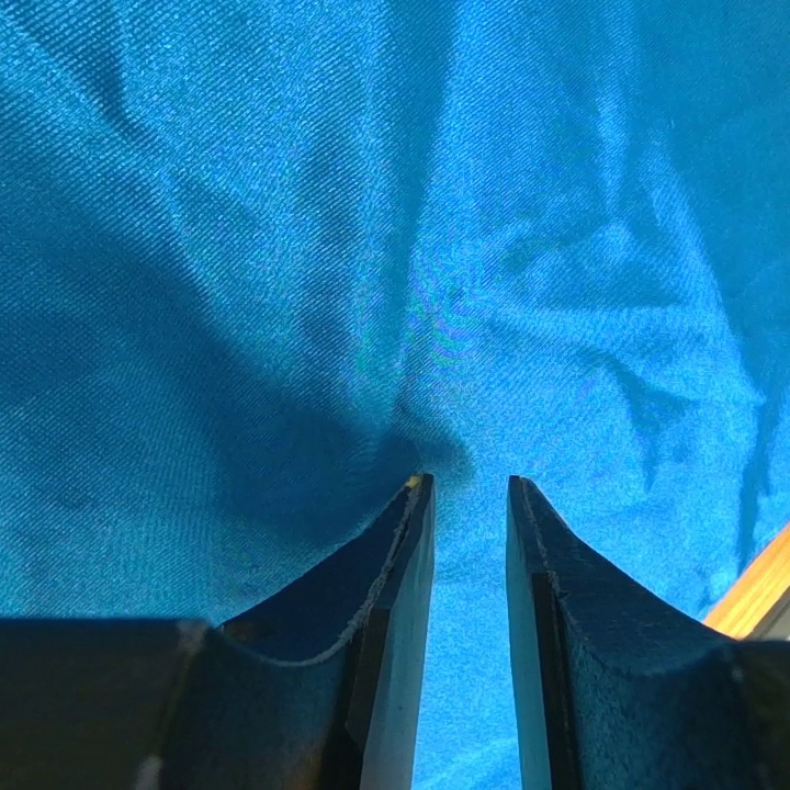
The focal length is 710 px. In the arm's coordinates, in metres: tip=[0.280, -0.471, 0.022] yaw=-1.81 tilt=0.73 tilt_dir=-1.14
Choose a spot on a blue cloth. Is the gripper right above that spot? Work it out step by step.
Blue cloth: at (221, 259)
Going straight down, the gripper lands at: (452, 479)
Error right in the image ~ -0.042 m
Error up in the image ~ 0.055 m
Image right, in the arm's axes = (cos(yaw), sin(yaw)) = (cos(-1.81), sin(-1.81)) = (-0.237, -0.972)
Image up, in the arm's axes = (-sin(yaw), cos(yaw)) = (0.972, -0.237)
Move = error right * image right + error up * image up = -0.042 * (-0.237, -0.972) + 0.055 * (0.972, -0.237) = (0.063, 0.028) m
Target = tip + move = (0.280, -0.471) + (0.063, 0.028) = (0.343, -0.443) m
Length of the move = sqrt(0.063**2 + 0.028**2) = 0.069 m
Lined up (within 0.02 m)? 0.069 >= 0.02, so no
